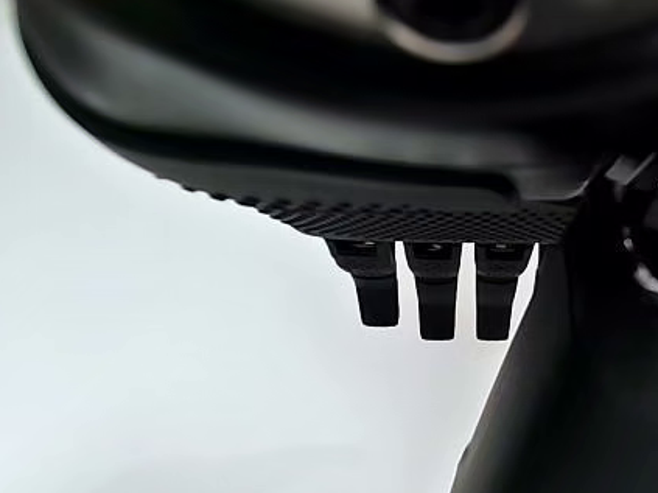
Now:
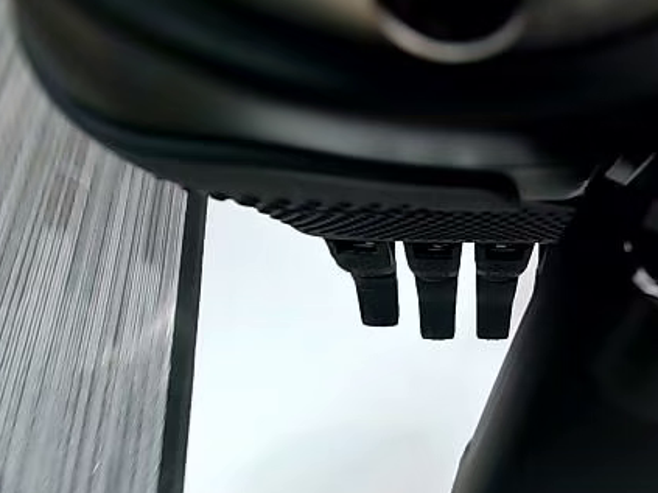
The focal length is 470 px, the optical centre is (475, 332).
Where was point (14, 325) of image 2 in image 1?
out of view
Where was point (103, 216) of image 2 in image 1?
out of view
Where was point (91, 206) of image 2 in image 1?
out of view
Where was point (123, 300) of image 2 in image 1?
out of view
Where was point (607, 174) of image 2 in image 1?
on the gripper
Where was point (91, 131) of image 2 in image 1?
on the gripper
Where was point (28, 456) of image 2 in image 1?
out of view
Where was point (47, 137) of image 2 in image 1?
out of view
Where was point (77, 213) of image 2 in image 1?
out of view
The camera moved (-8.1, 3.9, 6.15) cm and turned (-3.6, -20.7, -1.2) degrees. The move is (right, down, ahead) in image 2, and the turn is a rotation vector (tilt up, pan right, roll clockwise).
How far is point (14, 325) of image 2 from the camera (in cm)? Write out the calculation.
In image 1: out of view, so can't triangulate
Estimated depth ~ 52.0 cm
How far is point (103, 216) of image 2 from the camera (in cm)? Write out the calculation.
In image 1: out of view, so can't triangulate
Estimated depth ~ 65.5 cm
